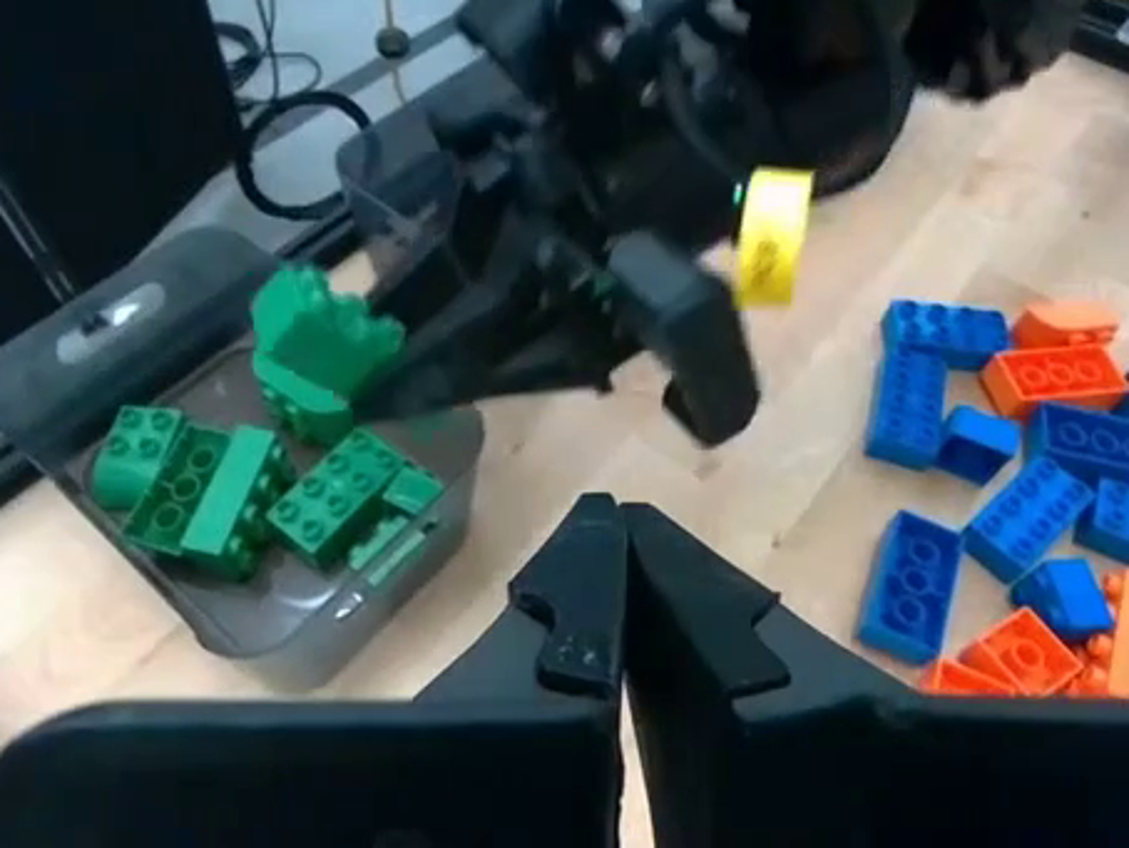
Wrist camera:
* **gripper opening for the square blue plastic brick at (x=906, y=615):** 3.6 cm.
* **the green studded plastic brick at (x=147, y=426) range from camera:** 39.7 cm.
